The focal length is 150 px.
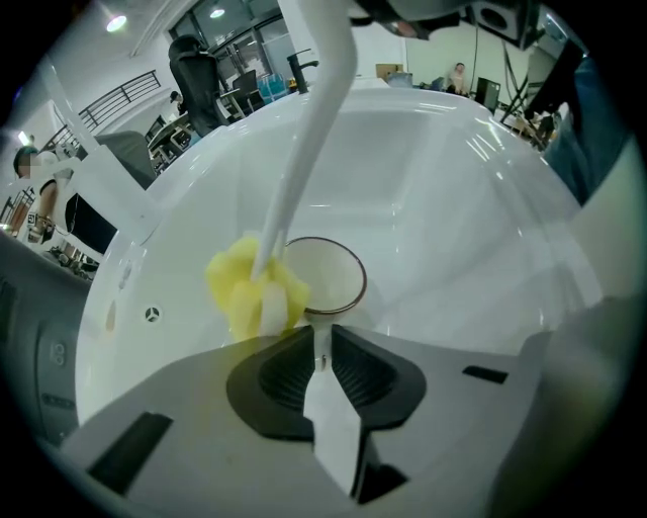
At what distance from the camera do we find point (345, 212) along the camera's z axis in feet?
0.812

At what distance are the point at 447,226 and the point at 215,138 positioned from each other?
1.287ft

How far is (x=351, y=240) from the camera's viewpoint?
0.229m

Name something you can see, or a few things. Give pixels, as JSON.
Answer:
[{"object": "white shaft", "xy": [304, 153]}, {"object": "cup", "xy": [329, 278]}, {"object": "brush", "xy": [254, 294]}]

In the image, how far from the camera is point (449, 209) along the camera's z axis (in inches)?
5.34

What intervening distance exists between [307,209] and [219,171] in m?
0.155

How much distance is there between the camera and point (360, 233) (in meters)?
0.230

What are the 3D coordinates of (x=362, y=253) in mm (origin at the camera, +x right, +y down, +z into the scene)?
(61, 0, 217)

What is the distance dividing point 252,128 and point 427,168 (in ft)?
0.884

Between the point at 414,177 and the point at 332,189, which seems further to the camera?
the point at 332,189

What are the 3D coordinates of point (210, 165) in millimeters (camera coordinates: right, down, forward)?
(-153, -124, 168)

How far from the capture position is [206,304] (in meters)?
0.170

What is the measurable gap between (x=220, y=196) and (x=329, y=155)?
168 millimetres

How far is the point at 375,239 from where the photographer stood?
222mm

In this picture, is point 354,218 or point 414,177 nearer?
point 414,177

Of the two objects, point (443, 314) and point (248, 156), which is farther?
point (248, 156)

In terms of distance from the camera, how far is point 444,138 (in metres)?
0.121

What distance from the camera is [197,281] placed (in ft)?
0.530
